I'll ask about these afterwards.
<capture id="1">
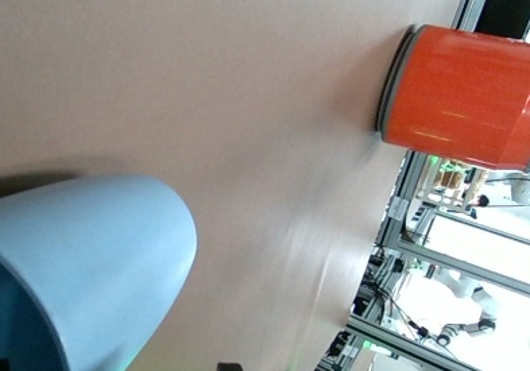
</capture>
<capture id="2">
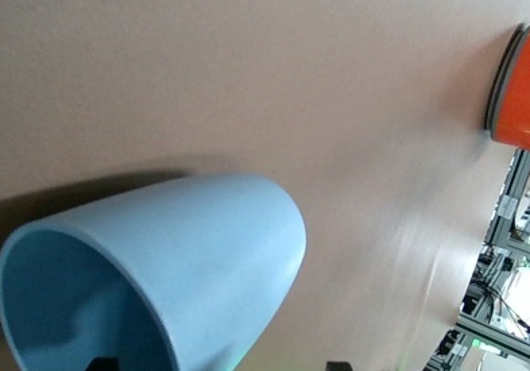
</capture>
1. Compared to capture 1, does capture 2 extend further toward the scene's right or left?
Left
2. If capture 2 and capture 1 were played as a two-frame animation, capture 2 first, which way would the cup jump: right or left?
Left
